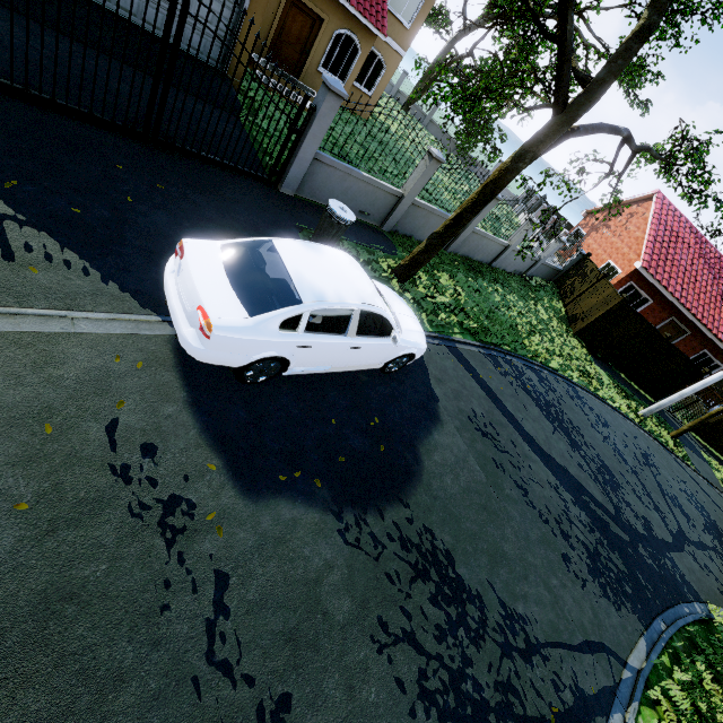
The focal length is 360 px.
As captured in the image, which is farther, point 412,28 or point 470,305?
point 412,28

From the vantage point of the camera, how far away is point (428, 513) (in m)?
5.25

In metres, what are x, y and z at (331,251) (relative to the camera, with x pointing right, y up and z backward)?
(-0.44, 1.62, -5.33)

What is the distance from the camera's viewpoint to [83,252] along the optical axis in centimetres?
453

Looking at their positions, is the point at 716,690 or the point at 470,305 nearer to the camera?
the point at 716,690

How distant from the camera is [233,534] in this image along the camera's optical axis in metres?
3.60

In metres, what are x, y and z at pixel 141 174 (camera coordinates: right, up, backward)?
(-3.65, 3.11, -6.01)

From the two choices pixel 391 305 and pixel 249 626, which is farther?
pixel 391 305

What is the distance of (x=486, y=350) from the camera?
1034cm

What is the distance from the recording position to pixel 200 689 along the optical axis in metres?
2.79

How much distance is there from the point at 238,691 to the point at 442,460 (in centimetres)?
414

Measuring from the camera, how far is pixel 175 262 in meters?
4.39

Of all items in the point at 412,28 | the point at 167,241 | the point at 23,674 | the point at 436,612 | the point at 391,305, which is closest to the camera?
the point at 23,674

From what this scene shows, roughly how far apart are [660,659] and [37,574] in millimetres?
9056

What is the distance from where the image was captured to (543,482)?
7648 millimetres

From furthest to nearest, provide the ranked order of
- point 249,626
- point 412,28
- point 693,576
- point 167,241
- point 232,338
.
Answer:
point 412,28 → point 693,576 → point 167,241 → point 232,338 → point 249,626

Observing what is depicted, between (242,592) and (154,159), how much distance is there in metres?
7.03

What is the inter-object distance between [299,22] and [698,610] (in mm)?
20835

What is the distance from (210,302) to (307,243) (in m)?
1.79

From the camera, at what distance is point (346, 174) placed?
9.17 m

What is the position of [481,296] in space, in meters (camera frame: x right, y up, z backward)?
(4.16, 2.24, -12.49)

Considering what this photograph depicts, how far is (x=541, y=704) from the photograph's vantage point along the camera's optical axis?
443 cm

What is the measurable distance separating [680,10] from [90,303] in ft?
114
